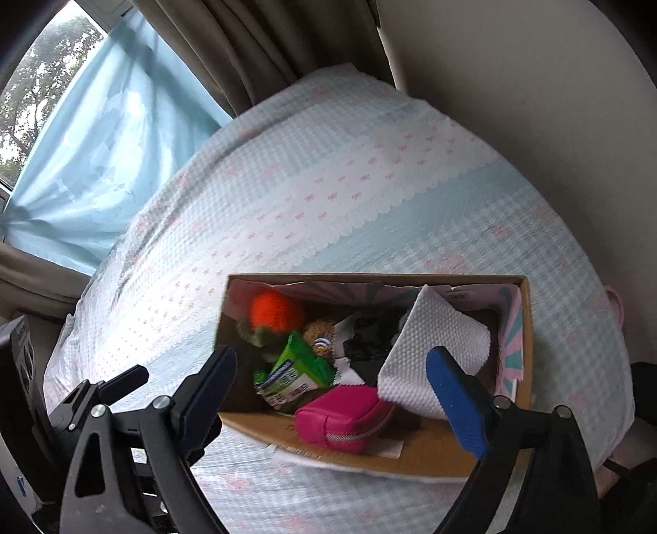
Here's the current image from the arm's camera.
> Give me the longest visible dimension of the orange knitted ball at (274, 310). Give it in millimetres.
64
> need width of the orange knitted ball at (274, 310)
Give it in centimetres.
4.4
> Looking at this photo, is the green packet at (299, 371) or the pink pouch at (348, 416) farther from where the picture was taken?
green packet
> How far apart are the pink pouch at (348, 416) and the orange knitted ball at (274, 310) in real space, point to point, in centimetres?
14.3
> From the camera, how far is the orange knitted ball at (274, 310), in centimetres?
27.7
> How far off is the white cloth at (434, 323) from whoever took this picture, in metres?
0.196
